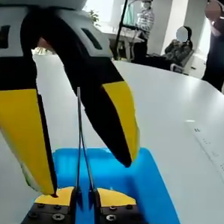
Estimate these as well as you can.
- Can you tell how far the point at <60, 4> is from the camera? Round it.
- 10cm.
- So how far is the point at <38, 193> from the point at <171, 196>? Round it.
- 19cm.
- How far are the point at <186, 61> and the point at <60, 4> from each other? Round it.
- 239cm.
- distance camera the point at <73, 178>
Round it.
- 19cm.
- Farther one, the point at <38, 193> or the point at <171, 196>?
- The point at <171, 196>.
